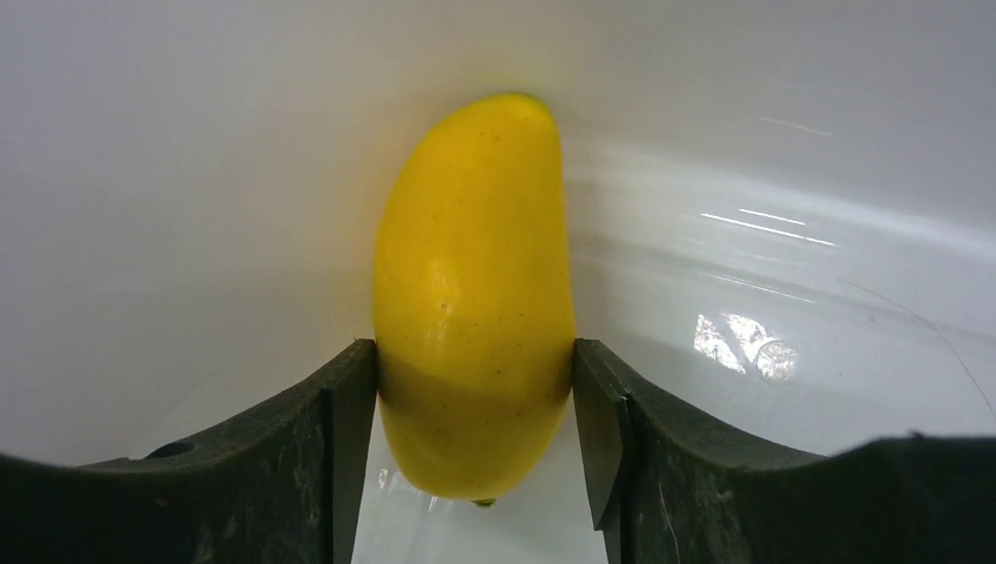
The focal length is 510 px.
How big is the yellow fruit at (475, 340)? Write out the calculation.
Real size ≈ 11.0 cm
Opposite edges: (459, 110), (486, 498)
Size in pixels = √((486 - 459)² + (498 - 110)²) = 389 px
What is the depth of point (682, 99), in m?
0.17
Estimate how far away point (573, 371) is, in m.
0.14
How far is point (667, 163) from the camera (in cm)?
16.7
